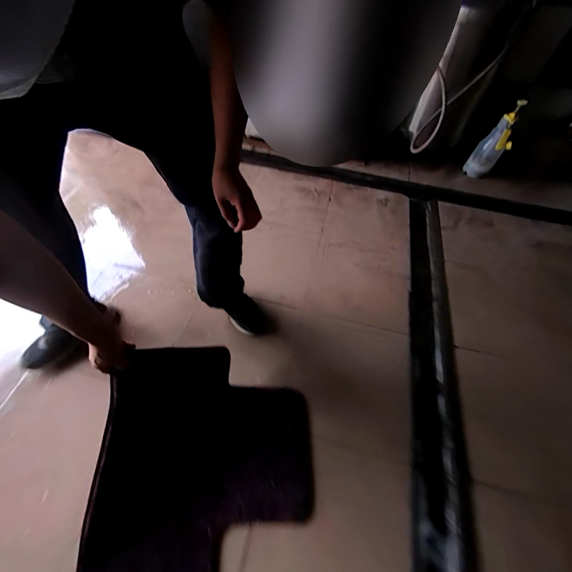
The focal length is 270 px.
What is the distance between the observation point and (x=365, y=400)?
2.872 ft

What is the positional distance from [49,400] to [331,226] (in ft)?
3.773

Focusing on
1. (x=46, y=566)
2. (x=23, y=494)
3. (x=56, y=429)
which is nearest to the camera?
(x=46, y=566)

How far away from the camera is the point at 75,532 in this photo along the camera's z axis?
2.097 ft

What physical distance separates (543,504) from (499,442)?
14.4 centimetres

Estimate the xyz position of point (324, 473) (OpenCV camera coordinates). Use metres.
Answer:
(0.104, 0.505, 0.729)

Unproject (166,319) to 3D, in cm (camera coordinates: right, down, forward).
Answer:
(-41.6, 11.6, 93.8)

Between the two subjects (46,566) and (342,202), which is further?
(342,202)

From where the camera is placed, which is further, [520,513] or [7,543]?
[520,513]

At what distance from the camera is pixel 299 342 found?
3.329 feet

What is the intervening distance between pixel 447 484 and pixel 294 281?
2.577 feet

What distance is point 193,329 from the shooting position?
92.4 cm

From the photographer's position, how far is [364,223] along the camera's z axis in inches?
48.22

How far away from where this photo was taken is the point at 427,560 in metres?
0.661

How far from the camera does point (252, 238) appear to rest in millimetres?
1171

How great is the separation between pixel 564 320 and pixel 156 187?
1.854 metres

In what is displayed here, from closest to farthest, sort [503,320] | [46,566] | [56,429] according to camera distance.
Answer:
[46,566] < [56,429] < [503,320]

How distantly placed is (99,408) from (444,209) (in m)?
1.553

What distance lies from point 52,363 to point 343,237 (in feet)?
3.642

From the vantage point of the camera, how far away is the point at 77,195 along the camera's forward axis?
1200 millimetres

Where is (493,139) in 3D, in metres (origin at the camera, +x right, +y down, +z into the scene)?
(0.932, -0.659, 1.215)

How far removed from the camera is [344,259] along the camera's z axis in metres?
1.109

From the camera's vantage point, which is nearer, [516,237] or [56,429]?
[56,429]
